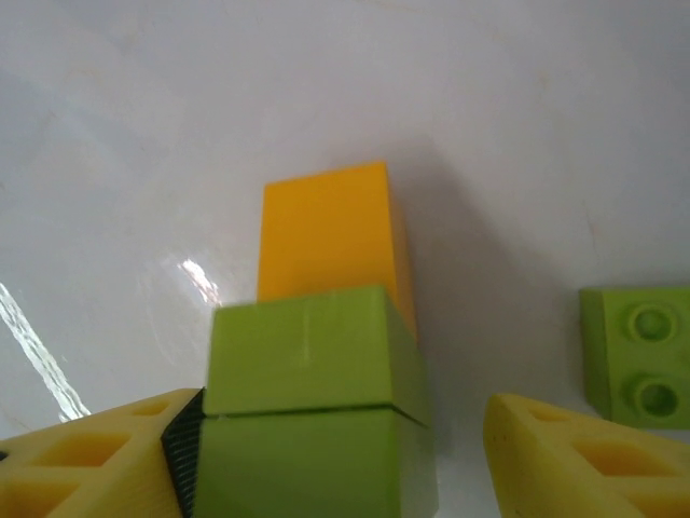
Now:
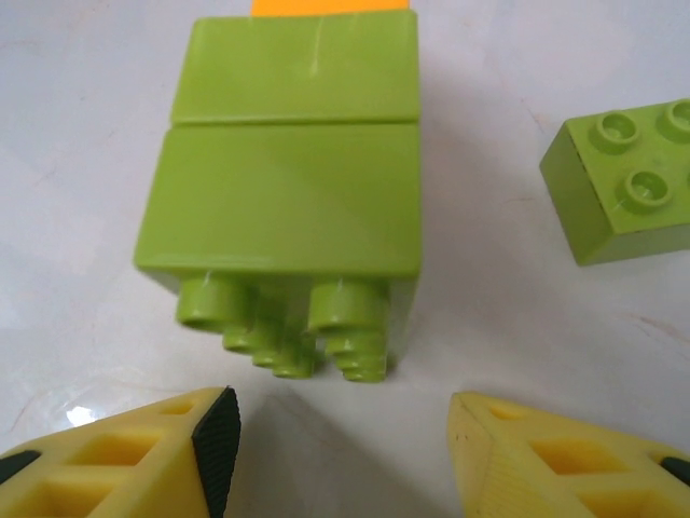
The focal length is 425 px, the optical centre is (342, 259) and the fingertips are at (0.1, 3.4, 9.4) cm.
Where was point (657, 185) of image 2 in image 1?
[666, 401]
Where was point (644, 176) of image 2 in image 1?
[658, 389]
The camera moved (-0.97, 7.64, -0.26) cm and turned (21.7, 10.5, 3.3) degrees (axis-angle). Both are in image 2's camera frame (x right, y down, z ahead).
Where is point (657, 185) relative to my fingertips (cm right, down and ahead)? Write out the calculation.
Same point in image 1: (666, 401)
Lens distortion: small
Without the rotation = (666, 401) rotated by (-21.7, -10.5, -3.3) degrees = (620, 562)
Parallax in y = 562 − 185 = 377 px
Pixels from centre = 562 − 259 = 303 px
Depth = (focal length × move down − pixels from centre × move ahead) / parallax = (425 × 7.64 − 303 × (-0.26)) / 377 = (3247 − (-78.78)) / 377 = 3325.78 / 377 = 8.8 cm
Right of the camera = (x − centre x) × depth / focal length = (657 − 342) × 8.8 / 425 = 6.5 cm
Down from the camera = (y − centre y) × depth / focal length = (185 − 259) × 8.8 / 425 = -1.5 cm
From the fingertips = (right, down, depth) − fingertips = (6.5, -1.5, 8.8) − (0.1, 3.4, 9.4) = (6.4, -4.9, -0.6) cm
Between the fingers? no
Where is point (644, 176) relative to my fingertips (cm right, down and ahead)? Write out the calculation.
Same point in image 1: (658, 389)
Lens distortion: small
Without the rotation = (658, 389) rotated by (-21.7, -10.5, -3.3) degrees = (608, 548)
Parallax in y = 548 − 176 = 372 px
Pixels from centre = 548 − 259 = 289 px
Depth = (focal length × move down − pixels from centre × move ahead) / parallax = (425 × 7.64 − 289 × (-0.26)) / 372 = (3247 − (-75.14)) / 372 = 3322.14 / 372 = 8.9 cm
Right of the camera = (x − centre x) × depth / focal length = (644 − 342) × 8.9 / 425 = 6.3 cm
Down from the camera = (y − centre y) × depth / focal length = (176 − 259) × 8.9 / 425 = -1.7 cm
From the fingertips = (right, down, depth) − fingertips = (6.3, -1.7, 8.9) − (0.1, 3.4, 9.4) = (6.2, -5.1, -0.5) cm
Between the fingers? no
